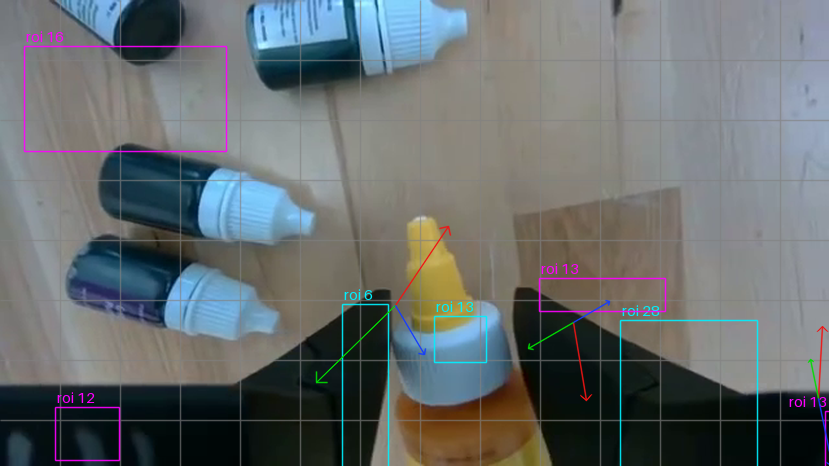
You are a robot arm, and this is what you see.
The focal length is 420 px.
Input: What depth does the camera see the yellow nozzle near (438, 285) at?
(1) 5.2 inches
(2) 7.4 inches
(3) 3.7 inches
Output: 3
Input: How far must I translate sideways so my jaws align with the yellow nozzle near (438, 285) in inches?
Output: Left by 0.2 inches
